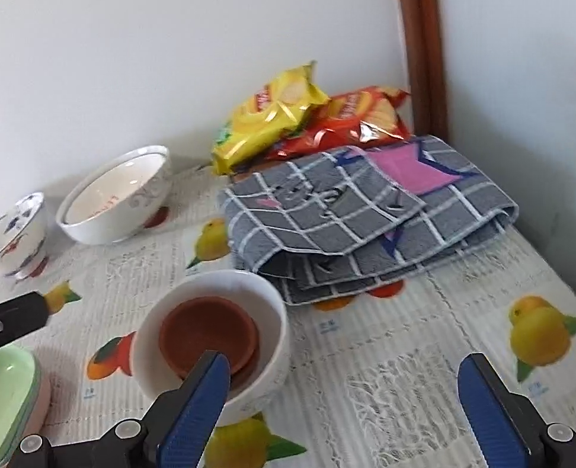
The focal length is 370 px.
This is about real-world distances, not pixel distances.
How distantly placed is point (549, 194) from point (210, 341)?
441 mm

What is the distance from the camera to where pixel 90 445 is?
6.9cm

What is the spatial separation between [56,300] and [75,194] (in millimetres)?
184

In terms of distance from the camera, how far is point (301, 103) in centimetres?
43.1

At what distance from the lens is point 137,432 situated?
70mm

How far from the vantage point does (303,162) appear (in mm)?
409

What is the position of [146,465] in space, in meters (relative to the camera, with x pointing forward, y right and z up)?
(0.065, -0.034, -0.050)

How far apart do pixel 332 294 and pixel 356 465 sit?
14.2 cm

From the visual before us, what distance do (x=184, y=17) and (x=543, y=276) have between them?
0.590 metres

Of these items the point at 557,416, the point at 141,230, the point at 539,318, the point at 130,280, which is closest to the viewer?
the point at 557,416

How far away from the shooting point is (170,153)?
1.992 ft

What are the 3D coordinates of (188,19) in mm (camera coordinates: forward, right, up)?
(492, -168, 336)

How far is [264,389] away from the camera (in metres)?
0.208

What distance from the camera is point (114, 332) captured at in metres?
0.349

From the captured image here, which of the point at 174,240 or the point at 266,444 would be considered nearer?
the point at 266,444

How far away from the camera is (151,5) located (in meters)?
0.465

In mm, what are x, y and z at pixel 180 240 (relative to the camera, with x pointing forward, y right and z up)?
(432, -131, -6)

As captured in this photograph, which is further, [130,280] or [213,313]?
[130,280]

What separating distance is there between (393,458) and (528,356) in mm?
125

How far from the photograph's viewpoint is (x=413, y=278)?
30.1cm

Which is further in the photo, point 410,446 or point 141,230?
point 141,230

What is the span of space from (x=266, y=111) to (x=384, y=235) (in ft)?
0.800

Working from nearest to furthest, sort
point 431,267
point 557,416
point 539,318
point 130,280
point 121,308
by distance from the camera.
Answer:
point 557,416 → point 539,318 → point 431,267 → point 121,308 → point 130,280
